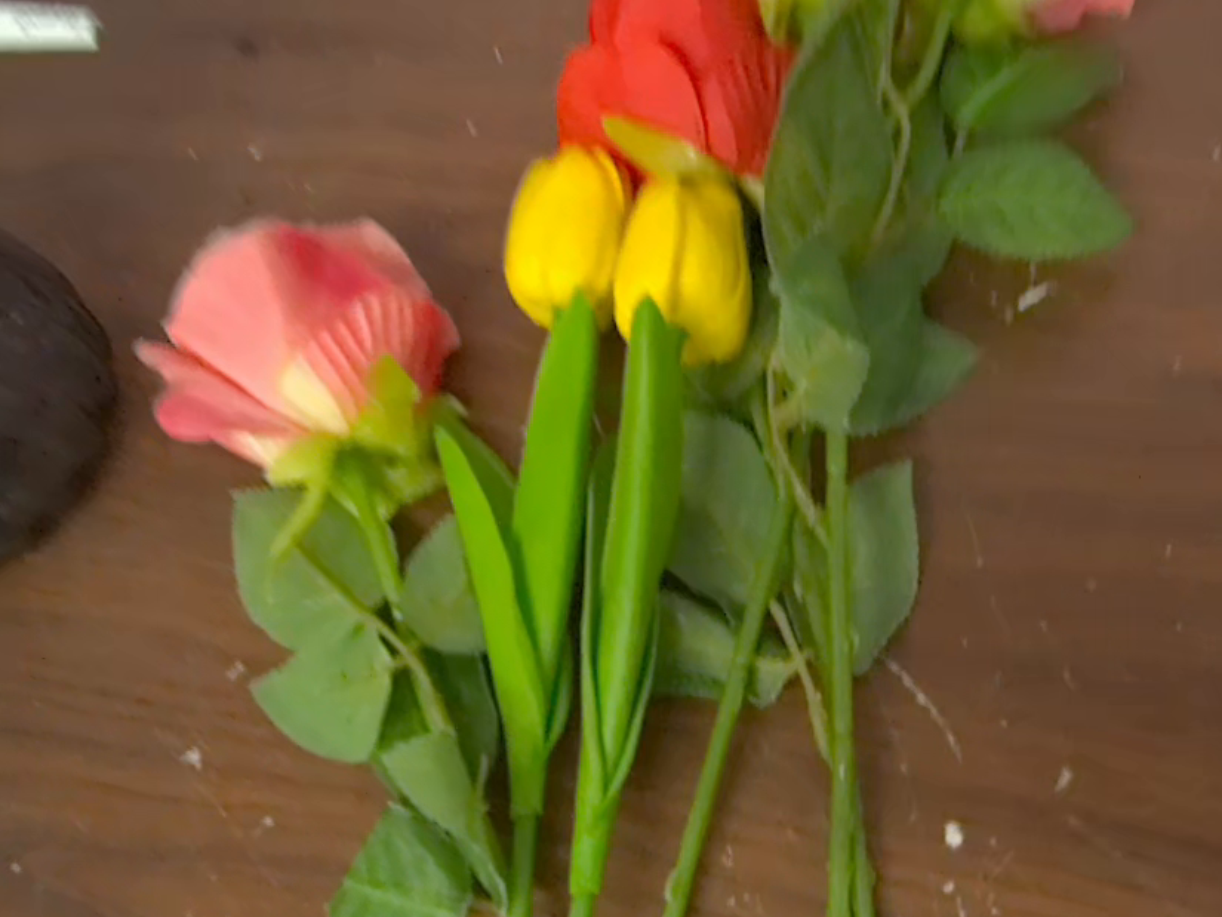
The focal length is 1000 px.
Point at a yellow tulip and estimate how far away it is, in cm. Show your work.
Position in the image: (685, 245)
Opposite edges: (682, 177), (682, 334)
Apparent size = 334 - 177 = 157 px
Real size ≈ 3.8 cm
Depth = focal length * real size / apparent size = 1000 * 3.8 / 157 = 24.2 cm
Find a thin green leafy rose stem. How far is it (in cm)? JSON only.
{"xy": [753, 621], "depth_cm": 24.5}
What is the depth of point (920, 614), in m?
0.25
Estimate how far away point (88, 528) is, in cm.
30.7
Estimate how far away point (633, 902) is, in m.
0.24
